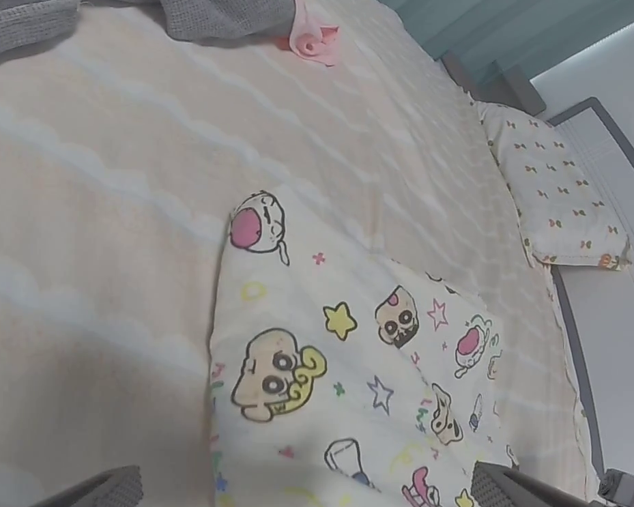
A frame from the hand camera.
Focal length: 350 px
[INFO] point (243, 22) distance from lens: 289 millimetres
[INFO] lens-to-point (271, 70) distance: 334 millimetres
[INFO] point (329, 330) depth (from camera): 183 millimetres
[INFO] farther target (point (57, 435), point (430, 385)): Point (430, 385)
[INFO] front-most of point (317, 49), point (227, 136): Point (227, 136)
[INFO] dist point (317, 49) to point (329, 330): 371 millimetres
